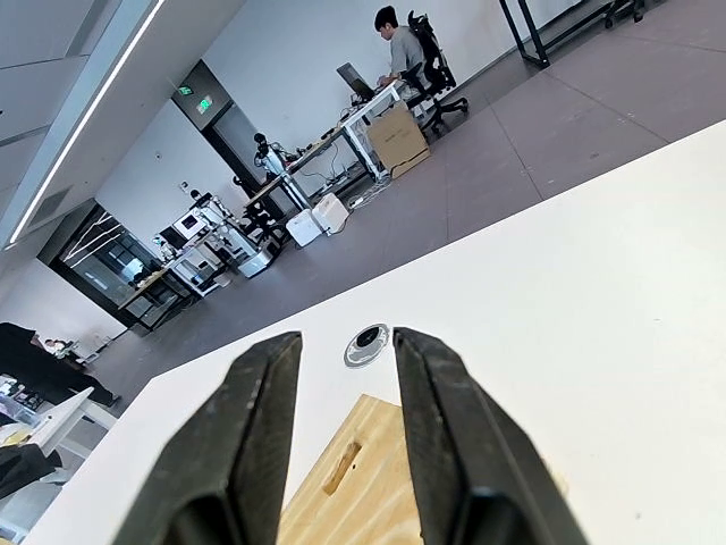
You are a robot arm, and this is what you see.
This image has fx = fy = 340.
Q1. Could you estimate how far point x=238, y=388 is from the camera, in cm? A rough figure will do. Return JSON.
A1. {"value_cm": 7}

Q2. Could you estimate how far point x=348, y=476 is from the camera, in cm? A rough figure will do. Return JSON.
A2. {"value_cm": 19}

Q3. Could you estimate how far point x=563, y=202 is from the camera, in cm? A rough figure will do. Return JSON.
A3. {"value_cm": 31}

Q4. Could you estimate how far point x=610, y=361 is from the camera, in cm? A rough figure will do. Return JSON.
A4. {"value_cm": 19}

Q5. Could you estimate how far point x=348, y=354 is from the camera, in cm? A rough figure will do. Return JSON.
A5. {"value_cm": 35}

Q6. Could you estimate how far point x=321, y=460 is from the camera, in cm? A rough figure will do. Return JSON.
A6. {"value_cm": 22}

